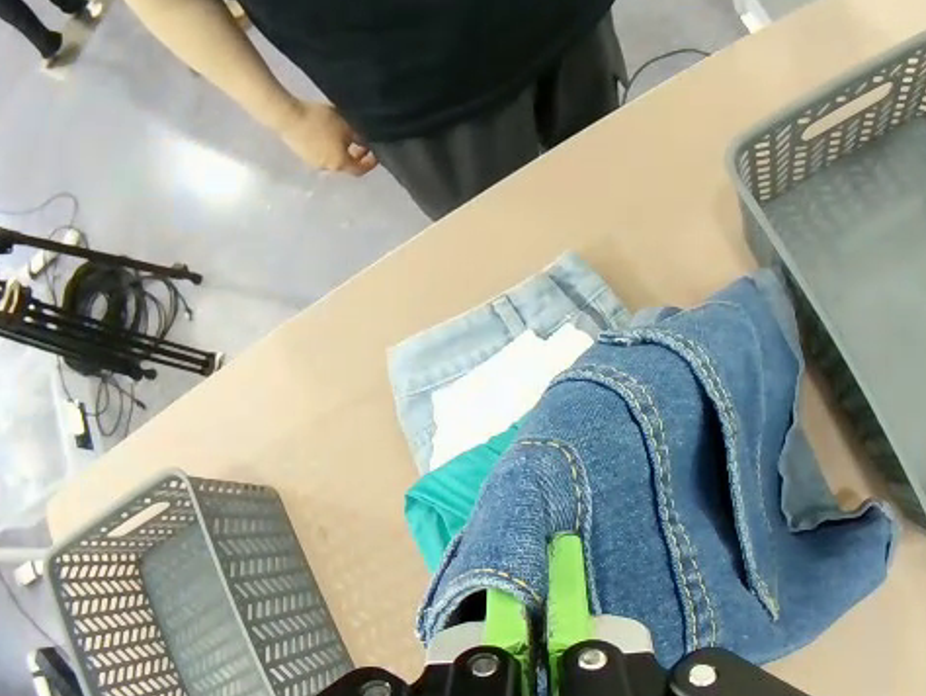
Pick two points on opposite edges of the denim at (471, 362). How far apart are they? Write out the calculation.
Physical size ≈ 18.7 cm
Edges: (399, 416), (595, 272)
Size in the image = √((595 − 399)² + (416 − 272)²) = 243 px
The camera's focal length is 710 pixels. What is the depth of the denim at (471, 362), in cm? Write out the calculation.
Distance = focal length × physical size / size in the image = 710 × 18.7 / 243 = 54.6 cm
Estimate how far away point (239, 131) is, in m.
1.87
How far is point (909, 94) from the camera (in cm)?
45.2
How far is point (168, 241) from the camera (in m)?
1.88
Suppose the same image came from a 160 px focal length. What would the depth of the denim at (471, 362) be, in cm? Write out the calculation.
Distance = focal length × physical size / size in the image = 160 × 18.7 / 243 = 12.3 cm
